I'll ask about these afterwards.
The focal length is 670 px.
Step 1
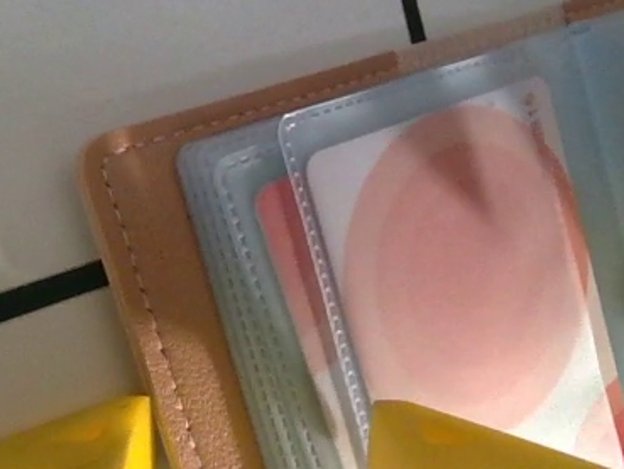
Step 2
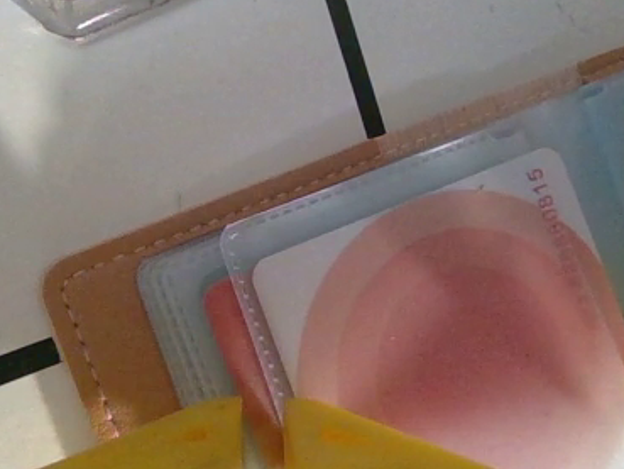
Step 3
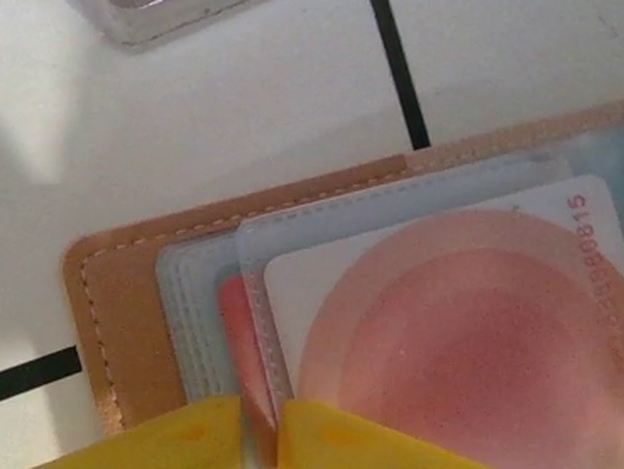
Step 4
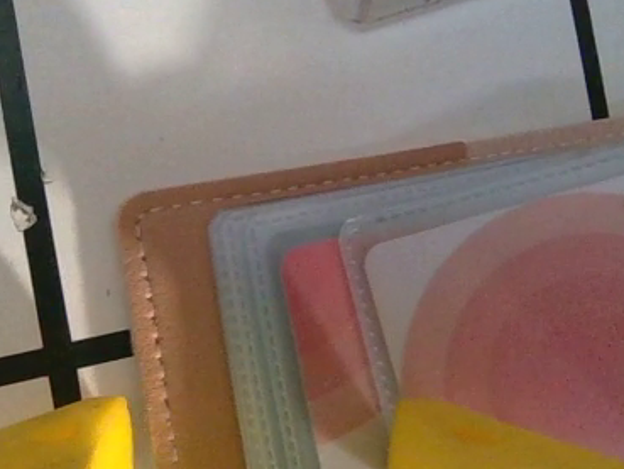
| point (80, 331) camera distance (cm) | 9.4 |
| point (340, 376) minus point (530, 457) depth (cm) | 2.1 |
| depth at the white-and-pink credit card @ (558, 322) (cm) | 10.5 |
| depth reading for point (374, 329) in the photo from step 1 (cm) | 10.1 |
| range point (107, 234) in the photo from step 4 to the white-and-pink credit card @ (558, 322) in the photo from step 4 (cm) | 6.8 |
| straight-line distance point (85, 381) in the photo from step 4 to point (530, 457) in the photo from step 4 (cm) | 5.9 |
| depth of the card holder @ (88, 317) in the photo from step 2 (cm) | 9.4 |
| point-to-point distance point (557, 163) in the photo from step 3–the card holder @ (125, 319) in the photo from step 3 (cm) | 7.5 |
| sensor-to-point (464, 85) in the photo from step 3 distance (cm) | 12.3 |
